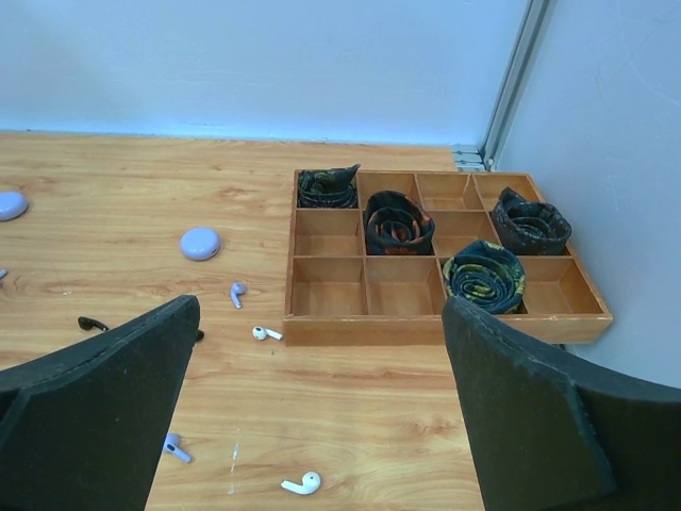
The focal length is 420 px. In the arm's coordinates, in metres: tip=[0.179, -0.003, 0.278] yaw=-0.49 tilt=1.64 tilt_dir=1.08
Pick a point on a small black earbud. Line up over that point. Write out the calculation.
Small black earbud: pixel (86, 324)
Where the gripper would land: (316, 506)
Error right in the image ≈ -0.258 m
Error up in the image ≈ 0.169 m
Image right, in the arm's axes = (cos(yaw), sin(yaw)) = (cos(-0.49), sin(-0.49)) = (0.882, -0.471)
Image up, in the arm's axes = (-sin(yaw), cos(yaw)) = (0.471, 0.882)
Move = error right · image right + error up · image up = -0.258 · (0.882, -0.471) + 0.169 · (0.471, 0.882) = (-0.148, 0.271) m
Goal = tip + move = (0.179, -0.003) + (-0.148, 0.271) = (0.031, 0.268) m
Length of the move = √((-0.148)² + 0.271²) = 0.309 m
Lined up to begin with (within 0.02 m)? 0.309 ≥ 0.02, so no
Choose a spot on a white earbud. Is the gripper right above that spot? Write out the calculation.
White earbud: pixel (311, 484)
Where the gripper would land: (316, 506)
Error right in the image ≈ -0.005 m
Error up in the image ≈ 0.014 m
Image right, in the arm's axes = (cos(yaw), sin(yaw)) = (cos(-0.49), sin(-0.49)) = (0.882, -0.471)
Image up, in the arm's axes = (-sin(yaw), cos(yaw)) = (0.471, 0.882)
Move = error right · image right + error up · image up = -0.005 · (0.882, -0.471) + 0.014 · (0.471, 0.882) = (0.002, 0.015) m
Goal = tip + move = (0.179, -0.003) + (0.002, 0.015) = (0.181, 0.012) m
Length of the move = √(0.002² + 0.015²) = 0.015 m
Lined up (within 0.02 m)? 0.015 < 0.02, so yes
